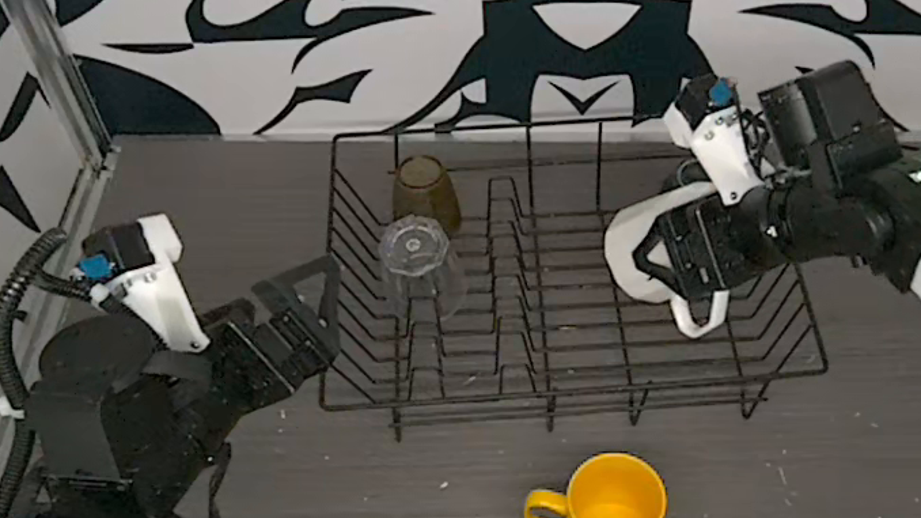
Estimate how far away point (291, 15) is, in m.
1.15
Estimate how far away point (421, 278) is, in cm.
99.2
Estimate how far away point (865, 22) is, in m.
1.16
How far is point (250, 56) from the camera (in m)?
1.19
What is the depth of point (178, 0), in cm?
113.0
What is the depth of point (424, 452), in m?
0.99
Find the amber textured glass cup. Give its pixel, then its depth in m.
(423, 189), 1.058 m
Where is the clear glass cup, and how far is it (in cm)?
(417, 252), 98.5 cm
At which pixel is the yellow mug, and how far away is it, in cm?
(610, 513), 91.8 cm
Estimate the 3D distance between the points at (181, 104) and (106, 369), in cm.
77.9
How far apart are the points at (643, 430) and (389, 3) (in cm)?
53.8
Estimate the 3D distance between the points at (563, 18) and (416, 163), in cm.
24.5
